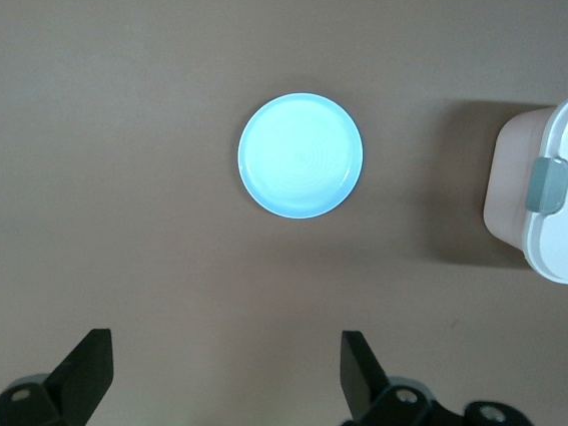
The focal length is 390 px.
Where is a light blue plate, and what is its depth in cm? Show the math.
Position in the image: (300, 146)
Edge pixels: (300, 93), (300, 218)
Size in the image = 218 − 93 = 125 px
Physical size ≈ 18.4 cm
Distance = focal length × physical size ÷ size in the image = 390 × 18.4 ÷ 125 = 57.4 cm
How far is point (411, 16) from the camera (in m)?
0.559
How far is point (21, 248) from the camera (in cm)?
61.4
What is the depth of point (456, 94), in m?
0.579
